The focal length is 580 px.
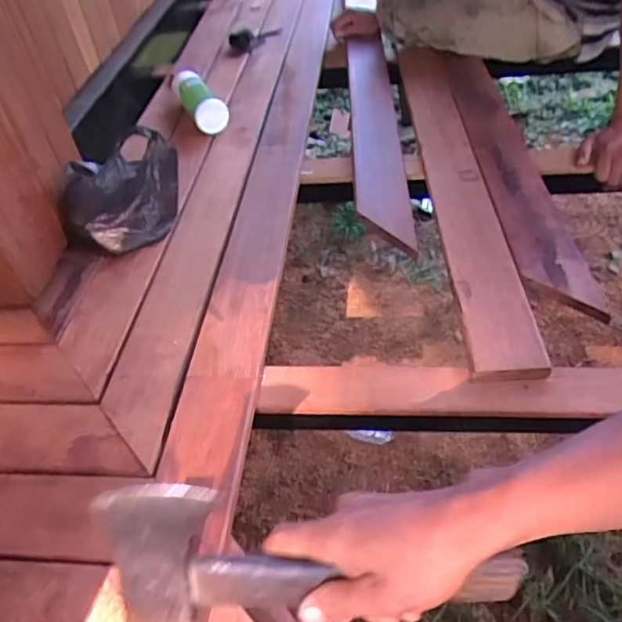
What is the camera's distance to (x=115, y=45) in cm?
130.2

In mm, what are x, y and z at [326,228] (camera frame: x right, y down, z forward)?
(60, -324, 2263)

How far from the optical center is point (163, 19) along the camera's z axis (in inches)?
65.29

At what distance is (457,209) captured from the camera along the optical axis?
87.2 centimetres

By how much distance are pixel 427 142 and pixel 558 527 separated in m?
0.789

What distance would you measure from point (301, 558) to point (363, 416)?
0.999ft

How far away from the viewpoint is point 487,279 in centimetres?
74.0

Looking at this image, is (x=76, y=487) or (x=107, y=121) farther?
(x=107, y=121)

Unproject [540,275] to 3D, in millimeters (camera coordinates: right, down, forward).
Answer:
(292, -45, 733)

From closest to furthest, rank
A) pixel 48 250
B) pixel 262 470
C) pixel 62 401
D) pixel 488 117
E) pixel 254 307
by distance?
1. pixel 62 401
2. pixel 254 307
3. pixel 48 250
4. pixel 488 117
5. pixel 262 470

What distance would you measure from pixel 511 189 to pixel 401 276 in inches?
41.92

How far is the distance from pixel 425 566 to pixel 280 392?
36.6 centimetres

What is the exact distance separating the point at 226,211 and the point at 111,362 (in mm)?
365

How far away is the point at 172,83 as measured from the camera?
1.267 m

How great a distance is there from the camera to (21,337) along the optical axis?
779mm

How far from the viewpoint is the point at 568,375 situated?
646mm

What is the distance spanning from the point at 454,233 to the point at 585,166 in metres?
0.255

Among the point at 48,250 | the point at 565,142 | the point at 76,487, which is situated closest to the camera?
the point at 76,487

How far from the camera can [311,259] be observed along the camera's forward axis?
210.6 centimetres

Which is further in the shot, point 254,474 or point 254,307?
point 254,474

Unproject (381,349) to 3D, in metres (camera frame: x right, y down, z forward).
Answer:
(0.211, 0.116, 1.735)

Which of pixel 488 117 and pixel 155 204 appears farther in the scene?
pixel 488 117

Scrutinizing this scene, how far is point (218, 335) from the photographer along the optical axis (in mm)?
750
